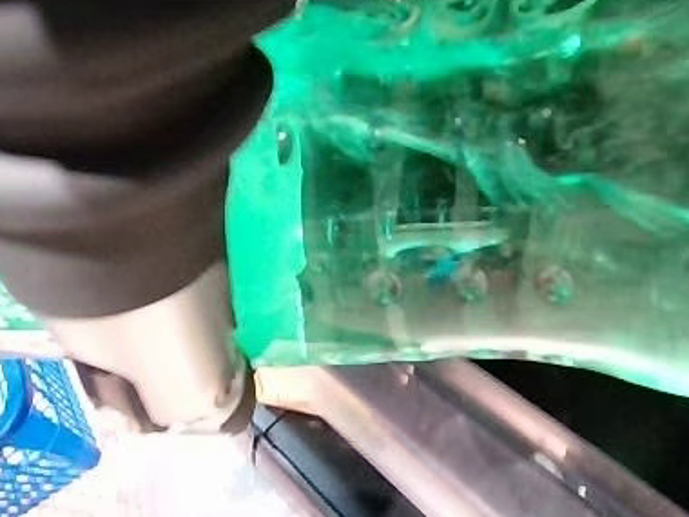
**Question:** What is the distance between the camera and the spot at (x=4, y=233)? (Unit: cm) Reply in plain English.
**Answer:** It's about 6.8 cm away.

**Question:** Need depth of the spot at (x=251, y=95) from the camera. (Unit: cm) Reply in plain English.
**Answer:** Estimated at 6.7 cm.

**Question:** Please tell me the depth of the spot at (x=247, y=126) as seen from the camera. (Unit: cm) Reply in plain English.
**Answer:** 6.9 cm.

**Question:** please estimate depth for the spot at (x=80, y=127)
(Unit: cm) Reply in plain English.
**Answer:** The spot at (x=80, y=127) sits about 5.7 cm away.

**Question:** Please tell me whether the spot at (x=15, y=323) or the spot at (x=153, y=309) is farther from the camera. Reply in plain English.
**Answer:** The spot at (x=15, y=323) lies farther out.

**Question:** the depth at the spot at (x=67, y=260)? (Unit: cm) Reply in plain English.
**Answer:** Maybe 7.6 cm.

